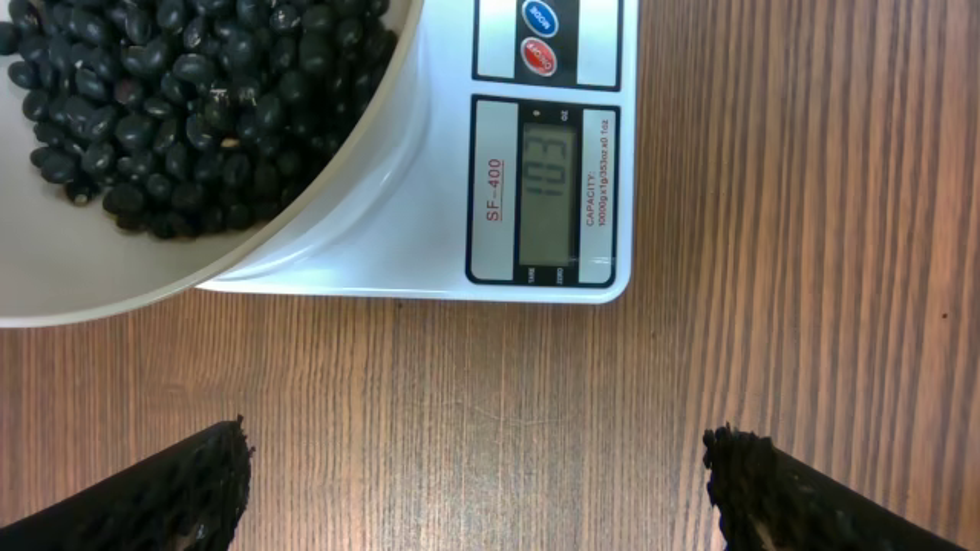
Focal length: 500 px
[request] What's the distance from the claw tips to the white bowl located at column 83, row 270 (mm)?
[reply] 119mm
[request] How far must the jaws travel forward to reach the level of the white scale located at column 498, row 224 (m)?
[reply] 0.098m
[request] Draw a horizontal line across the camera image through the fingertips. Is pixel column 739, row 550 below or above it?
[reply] below
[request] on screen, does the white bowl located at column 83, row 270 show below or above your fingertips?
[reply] above
